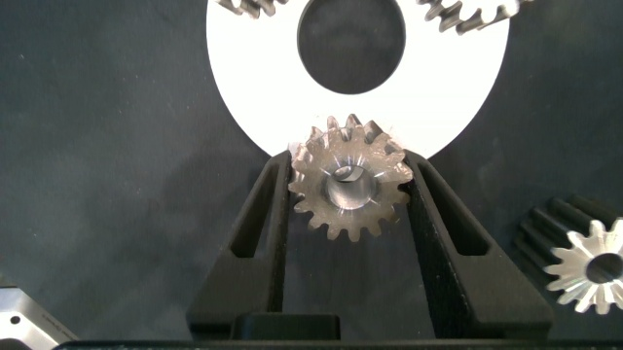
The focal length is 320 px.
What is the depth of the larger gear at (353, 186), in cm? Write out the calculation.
True span ≈ 3.7 cm
Opposite edges: (309, 139), (383, 218)
Span in pixels = √((383 - 309)² + (218 - 139)²) = 108 px
Depth = focal length × true span / span in pixels = 320 × 3.7 / 108 = 11.0 cm
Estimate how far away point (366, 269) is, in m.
0.187
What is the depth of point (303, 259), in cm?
18.9
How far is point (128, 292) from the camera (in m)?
0.209
